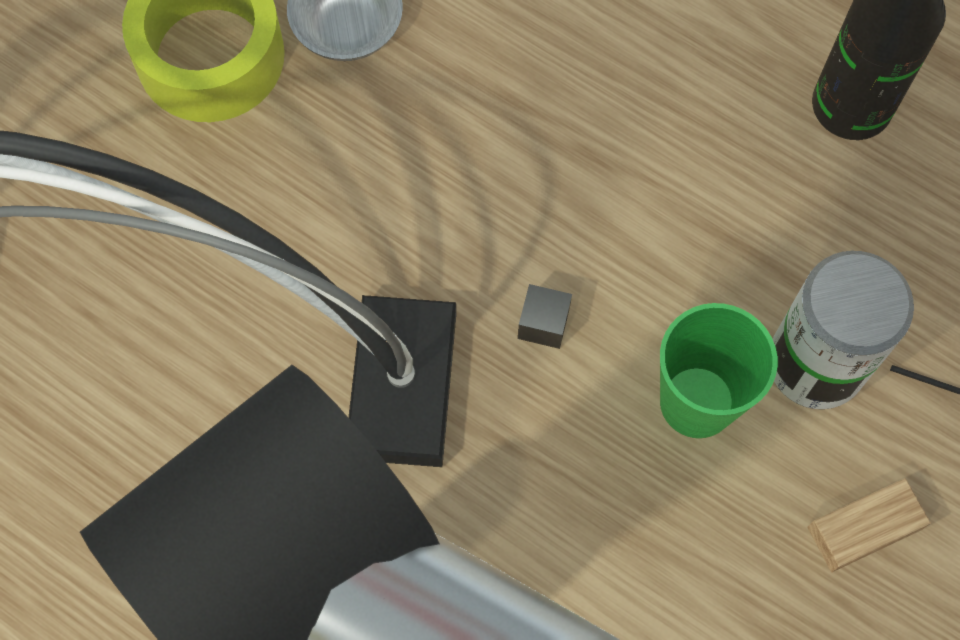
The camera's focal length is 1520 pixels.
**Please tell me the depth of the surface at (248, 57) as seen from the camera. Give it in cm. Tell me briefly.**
In this image, the depth of the surface at (248, 57) is roughly 103.6 cm.

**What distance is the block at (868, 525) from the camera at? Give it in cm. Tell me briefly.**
The estimated depth of the block at (868, 525) from the camera is 95.6 cm.

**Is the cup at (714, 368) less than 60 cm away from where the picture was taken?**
No

